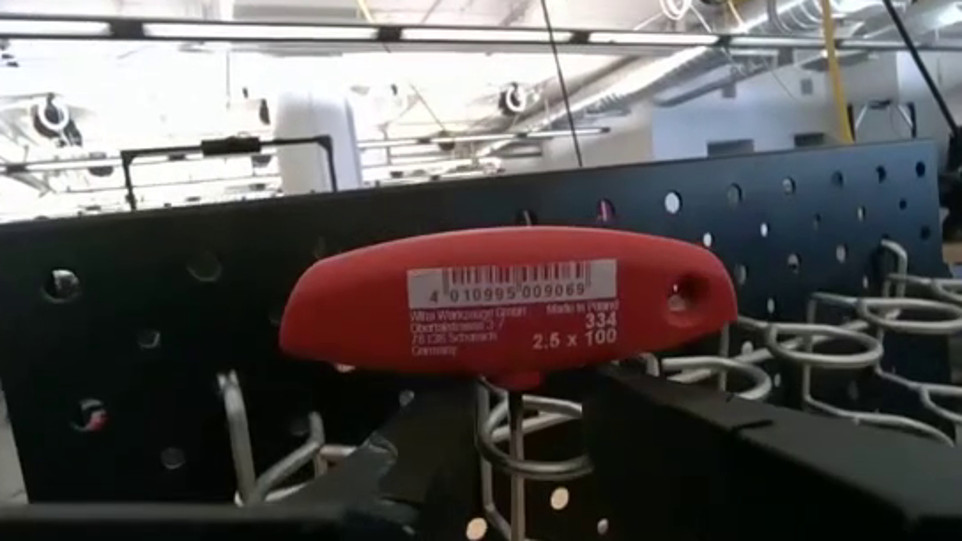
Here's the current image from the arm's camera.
Of the peg board and the red T-handled key, which one is farther from the camera? Answer: the peg board
How big is the red T-handled key along its longest side, in centimeters? Answer: 7.5 centimeters
Looking at the red T-handled key, how wide is it, in centimeters? Answer: 2.6 centimeters
